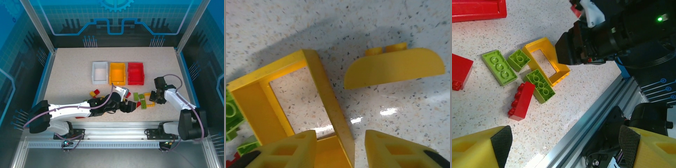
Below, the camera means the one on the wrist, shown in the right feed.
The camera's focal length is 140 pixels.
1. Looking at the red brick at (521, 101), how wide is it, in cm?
2.8 cm.
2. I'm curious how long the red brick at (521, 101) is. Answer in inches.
2.7 in.
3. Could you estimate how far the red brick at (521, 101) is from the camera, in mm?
227 mm.
